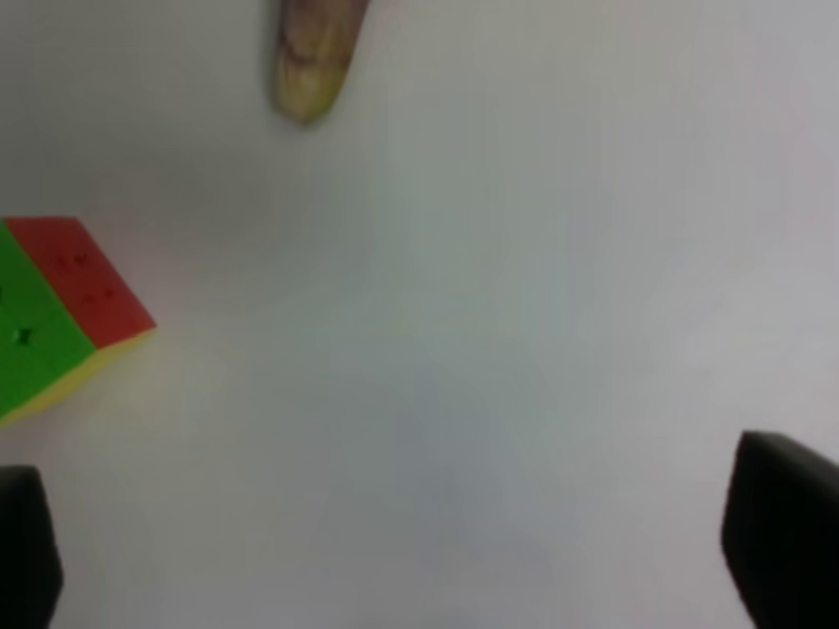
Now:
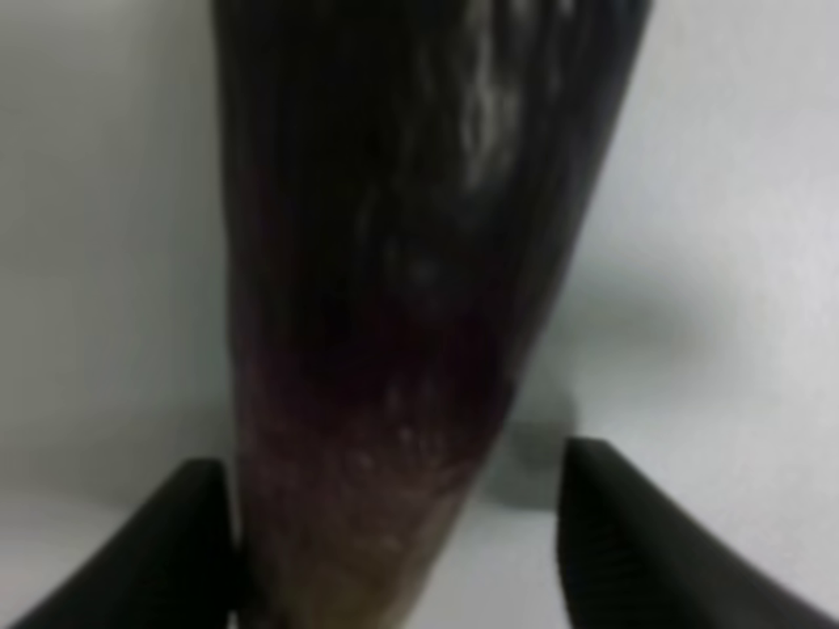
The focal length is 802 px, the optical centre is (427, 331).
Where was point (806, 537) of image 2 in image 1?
[504, 99]
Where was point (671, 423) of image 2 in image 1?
[439, 39]
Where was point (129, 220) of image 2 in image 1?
out of view
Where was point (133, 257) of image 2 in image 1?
out of view
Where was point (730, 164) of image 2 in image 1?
out of view
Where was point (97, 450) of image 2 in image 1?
[204, 44]
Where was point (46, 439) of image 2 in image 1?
[185, 38]
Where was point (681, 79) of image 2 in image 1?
out of view
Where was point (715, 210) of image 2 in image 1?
out of view
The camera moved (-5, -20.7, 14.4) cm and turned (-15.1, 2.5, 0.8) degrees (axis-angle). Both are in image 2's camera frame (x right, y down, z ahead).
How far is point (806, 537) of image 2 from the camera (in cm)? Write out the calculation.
Same point in image 1: (504, 99)
Lens distortion: small
With the camera's turn undone = (504, 99) rotated by (15.1, -2.5, -0.8) degrees = (471, -155)
Shift in y = -155 - 537 = -692 px
Pixels from centre = -155 - 331 = -486 px
Depth = (focal length · move down - pixels from centre · move ahead) / shift = (802 · (-20.7) - (-486) · 14.4) / (-692) = (-16601.4 - (-6998.4)) / (-692) = -9603 / (-692) = 13.9 cm
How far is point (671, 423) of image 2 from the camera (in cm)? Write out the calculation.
Same point in image 1: (439, 39)
Lens distortion: small
With the camera's turn undone = (439, 39) rotated by (15.1, -2.5, -0.8) degrees = (397, -233)
Shift in y = -233 - 423 = -656 px
Pixels from centre = -233 - 331 = -564 px
Depth = (focal length · move down - pixels from centre · move ahead) / shift = (802 · (-20.7) - (-564) · 14.4) / (-656) = (-16601.4 - (-8121.6)) / (-656) = -8479.8 / (-656) = 12.9 cm
